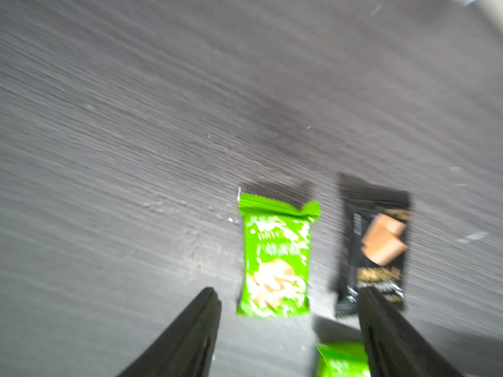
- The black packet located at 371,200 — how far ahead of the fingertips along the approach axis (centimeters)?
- About 6.5 centimeters, forward only.
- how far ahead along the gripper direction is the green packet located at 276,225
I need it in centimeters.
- 4.8 centimeters along the approach axis.
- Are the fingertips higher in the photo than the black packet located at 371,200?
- No.
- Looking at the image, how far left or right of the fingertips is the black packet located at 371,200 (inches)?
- 2.5 inches right to line up with the black packet located at 371,200.
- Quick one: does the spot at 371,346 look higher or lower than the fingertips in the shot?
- The spot at 371,346 is lower in the shot.
